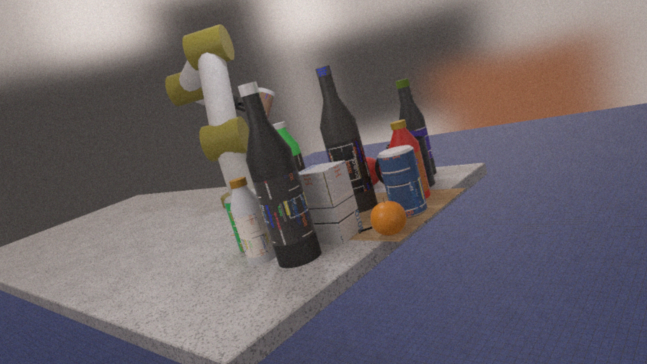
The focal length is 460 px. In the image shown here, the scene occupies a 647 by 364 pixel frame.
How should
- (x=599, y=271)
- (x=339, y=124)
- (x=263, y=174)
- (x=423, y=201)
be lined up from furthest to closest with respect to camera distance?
(x=599, y=271), (x=339, y=124), (x=423, y=201), (x=263, y=174)

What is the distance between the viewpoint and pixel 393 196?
81.7cm

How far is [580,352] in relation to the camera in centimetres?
138.2

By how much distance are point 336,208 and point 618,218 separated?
1.968 m

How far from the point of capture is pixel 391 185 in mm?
812

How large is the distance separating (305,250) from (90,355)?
2.099 metres

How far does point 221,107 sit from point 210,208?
1.059 ft

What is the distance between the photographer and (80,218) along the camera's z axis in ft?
6.622

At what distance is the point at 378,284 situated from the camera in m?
2.195

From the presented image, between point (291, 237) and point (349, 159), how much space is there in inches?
9.70

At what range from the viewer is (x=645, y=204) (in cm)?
223.1

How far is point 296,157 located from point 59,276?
2.121ft

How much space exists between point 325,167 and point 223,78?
2.235 ft

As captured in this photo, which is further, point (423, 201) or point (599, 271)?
point (599, 271)

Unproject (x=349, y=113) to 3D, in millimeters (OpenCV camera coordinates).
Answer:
(52, -138, 916)

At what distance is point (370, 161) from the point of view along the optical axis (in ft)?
3.623

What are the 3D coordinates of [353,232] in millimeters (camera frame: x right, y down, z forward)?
(53, 89, 810)

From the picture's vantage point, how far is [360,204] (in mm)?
932

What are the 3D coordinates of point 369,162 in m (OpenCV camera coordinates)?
(0.111, -0.046, 1.101)

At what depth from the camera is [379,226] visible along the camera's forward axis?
74.3 centimetres

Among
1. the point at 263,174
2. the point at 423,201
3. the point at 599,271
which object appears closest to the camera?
the point at 263,174

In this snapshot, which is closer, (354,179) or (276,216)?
(276,216)
